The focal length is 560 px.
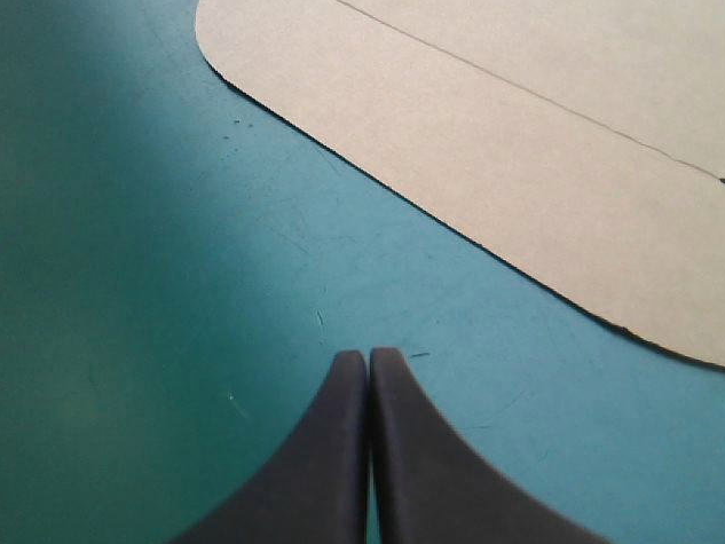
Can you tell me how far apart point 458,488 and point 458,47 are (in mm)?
340

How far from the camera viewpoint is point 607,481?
0.773 feet

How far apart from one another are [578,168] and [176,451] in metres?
0.247

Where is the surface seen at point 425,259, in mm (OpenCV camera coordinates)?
(33, -7, 293)

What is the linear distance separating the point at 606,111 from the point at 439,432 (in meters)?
0.291

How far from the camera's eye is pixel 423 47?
36.3 centimetres

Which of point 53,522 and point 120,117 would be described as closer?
point 53,522

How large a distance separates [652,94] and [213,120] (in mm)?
263

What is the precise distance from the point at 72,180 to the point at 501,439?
289 mm

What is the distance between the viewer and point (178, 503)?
0.253 m

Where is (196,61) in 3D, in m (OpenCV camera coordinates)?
(-0.115, -0.146, 0.387)

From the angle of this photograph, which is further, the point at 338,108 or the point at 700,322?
the point at 338,108

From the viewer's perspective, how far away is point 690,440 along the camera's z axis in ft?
0.783

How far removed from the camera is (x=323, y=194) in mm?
320

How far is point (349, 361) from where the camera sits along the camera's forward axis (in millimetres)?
111

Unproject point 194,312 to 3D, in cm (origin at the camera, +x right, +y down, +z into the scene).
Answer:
(-8.7, 2.1, 29.6)

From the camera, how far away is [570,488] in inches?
9.30

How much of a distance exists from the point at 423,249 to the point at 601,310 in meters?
0.090

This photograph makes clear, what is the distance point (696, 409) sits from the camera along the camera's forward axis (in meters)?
0.244

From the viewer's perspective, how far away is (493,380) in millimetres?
260

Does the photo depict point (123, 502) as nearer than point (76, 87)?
Yes
